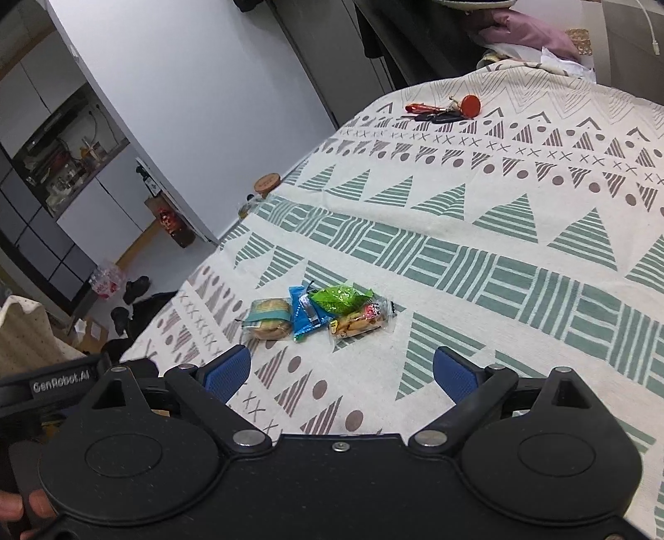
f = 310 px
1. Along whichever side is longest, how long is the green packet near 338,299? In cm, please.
5.5
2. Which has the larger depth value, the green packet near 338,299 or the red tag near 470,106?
red tag
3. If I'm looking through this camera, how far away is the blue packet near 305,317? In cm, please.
30.7
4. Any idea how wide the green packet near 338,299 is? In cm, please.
2.9
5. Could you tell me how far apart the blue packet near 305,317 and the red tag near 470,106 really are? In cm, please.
43.5
